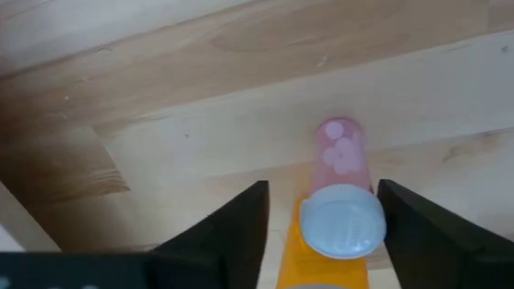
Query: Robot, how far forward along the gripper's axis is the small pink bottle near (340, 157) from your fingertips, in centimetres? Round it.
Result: 1cm.
